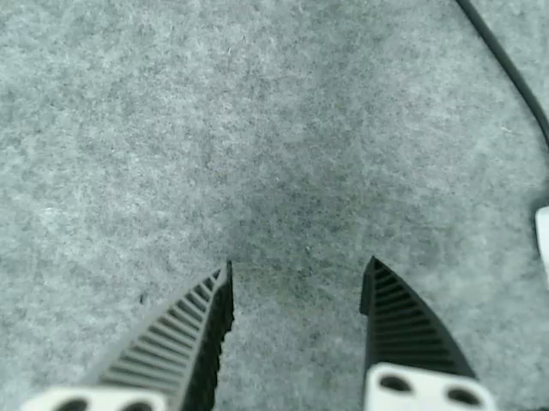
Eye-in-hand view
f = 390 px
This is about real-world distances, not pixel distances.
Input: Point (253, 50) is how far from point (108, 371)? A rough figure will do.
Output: approx 133 millimeters
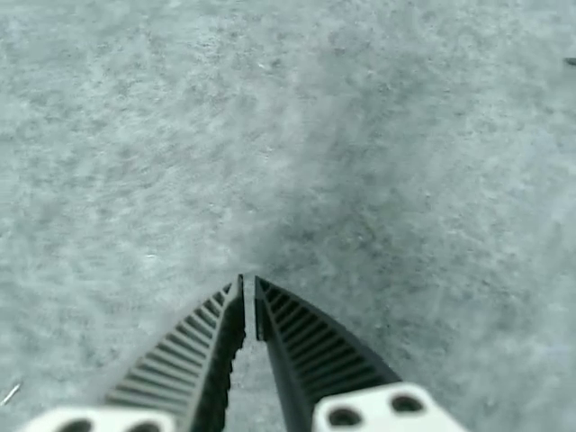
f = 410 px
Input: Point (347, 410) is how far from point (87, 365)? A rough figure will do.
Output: approx 132 millimeters
